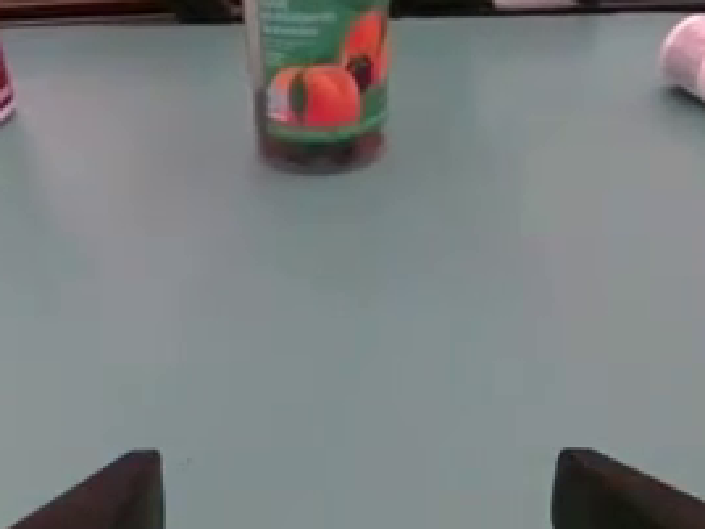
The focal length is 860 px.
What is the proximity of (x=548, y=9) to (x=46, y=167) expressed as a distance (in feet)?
1.027

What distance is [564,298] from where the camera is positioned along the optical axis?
30.9 cm

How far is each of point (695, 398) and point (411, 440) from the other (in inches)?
3.47

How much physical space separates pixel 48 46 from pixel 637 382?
42.1 centimetres

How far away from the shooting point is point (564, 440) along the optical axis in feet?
0.821

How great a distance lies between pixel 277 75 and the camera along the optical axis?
36.3 cm

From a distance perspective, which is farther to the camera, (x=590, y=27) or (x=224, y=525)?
(x=590, y=27)

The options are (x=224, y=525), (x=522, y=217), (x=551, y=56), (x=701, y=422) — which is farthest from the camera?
(x=551, y=56)

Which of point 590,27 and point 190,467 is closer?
point 190,467

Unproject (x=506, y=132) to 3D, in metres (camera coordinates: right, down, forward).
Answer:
(0.071, -0.061, 0.417)

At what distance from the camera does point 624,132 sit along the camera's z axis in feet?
1.367

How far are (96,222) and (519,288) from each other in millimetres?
177

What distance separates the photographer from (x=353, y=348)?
0.939ft

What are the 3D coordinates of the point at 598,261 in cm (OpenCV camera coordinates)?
(9.1, 0.0, 32.8)

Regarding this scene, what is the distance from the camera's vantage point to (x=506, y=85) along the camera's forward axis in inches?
18.20

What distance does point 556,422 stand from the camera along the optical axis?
257 millimetres

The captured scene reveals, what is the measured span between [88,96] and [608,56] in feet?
0.938

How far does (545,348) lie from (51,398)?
0.162 meters

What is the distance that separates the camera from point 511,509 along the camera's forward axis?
0.228m

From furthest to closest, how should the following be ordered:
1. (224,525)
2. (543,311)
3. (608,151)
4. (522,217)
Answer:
(608,151) > (522,217) > (543,311) > (224,525)

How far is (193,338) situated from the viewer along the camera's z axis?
0.292 m

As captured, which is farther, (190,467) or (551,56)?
(551,56)

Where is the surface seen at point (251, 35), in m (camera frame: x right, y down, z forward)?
(-0.043, -0.095, 0.364)
